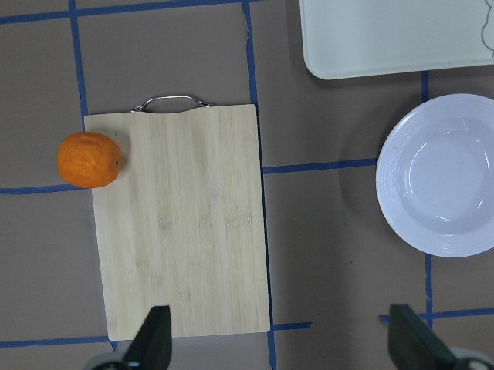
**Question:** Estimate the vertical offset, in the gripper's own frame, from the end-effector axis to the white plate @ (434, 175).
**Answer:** Up: 3.6 centimeters

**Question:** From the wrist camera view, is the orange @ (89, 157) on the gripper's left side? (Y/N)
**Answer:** Y

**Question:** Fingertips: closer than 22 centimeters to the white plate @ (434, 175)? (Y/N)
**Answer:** N

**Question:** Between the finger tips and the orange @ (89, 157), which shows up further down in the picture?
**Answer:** The finger tips

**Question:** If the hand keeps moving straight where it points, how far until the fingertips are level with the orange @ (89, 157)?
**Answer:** Approx. 28.3 centimeters

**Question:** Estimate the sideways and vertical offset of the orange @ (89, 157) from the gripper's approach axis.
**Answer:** Left: 20.7 centimeters, up: 6.3 centimeters

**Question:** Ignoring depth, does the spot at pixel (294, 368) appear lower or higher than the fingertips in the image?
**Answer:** Lower

